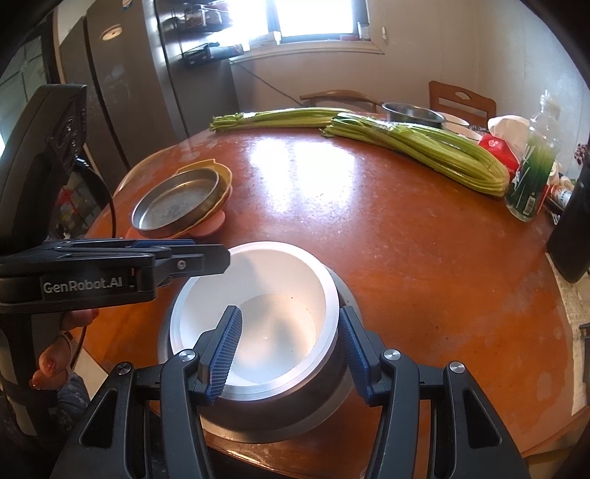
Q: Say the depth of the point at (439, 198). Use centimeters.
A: 28.1 centimeters.
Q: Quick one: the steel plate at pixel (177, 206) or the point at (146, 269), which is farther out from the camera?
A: The steel plate at pixel (177, 206).
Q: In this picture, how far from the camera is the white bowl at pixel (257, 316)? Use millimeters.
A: 162 millimeters.
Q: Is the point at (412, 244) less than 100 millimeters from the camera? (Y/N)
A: N.
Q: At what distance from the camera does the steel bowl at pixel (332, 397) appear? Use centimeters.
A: 10.8 centimeters.
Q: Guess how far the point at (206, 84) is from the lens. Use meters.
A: 0.889 meters.
